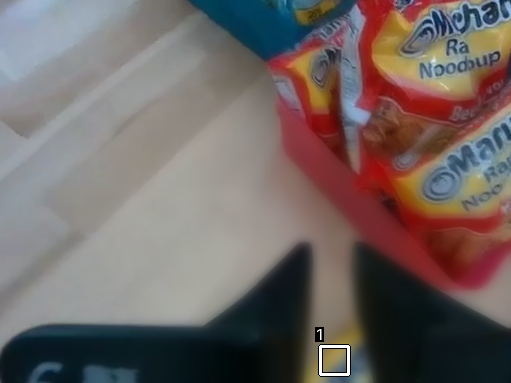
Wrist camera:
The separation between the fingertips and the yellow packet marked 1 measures 12.9 cm.
